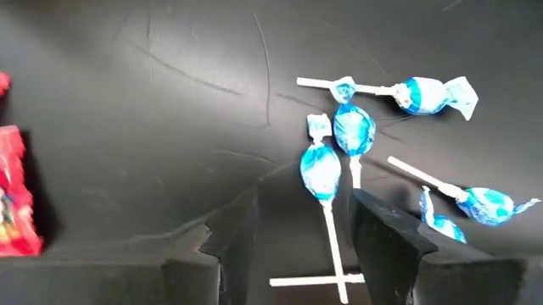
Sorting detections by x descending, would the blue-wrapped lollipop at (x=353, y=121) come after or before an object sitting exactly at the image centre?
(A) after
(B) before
(B)
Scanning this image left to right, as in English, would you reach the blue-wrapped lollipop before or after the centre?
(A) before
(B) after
(B)
